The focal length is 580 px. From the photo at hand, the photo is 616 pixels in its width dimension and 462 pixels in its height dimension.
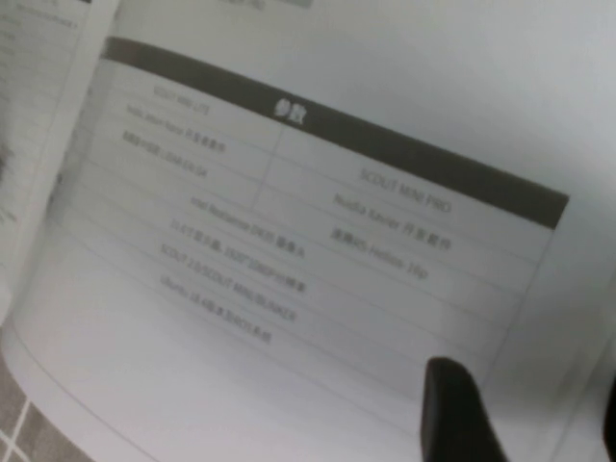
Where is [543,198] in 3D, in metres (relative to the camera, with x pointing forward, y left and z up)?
(0.127, -0.051, 0.010)

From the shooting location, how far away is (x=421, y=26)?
139mm

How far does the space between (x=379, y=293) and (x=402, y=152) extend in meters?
0.033

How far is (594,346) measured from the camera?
0.124 metres

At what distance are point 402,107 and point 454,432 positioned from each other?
0.257 feet

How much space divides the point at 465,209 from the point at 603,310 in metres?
0.035

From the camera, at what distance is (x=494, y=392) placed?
0.129 meters

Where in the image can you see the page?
(318,192)

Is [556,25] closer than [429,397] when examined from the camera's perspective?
No

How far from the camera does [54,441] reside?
0.217 m

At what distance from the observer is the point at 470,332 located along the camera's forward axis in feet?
0.428

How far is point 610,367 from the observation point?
12.4cm

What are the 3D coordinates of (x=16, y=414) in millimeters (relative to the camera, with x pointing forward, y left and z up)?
(232, 114, -67)

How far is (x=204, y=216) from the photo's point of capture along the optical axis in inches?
6.16

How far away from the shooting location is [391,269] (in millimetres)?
137

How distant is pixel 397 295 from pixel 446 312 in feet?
0.038

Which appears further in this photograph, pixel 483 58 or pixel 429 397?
pixel 483 58

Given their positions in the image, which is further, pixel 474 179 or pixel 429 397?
pixel 474 179
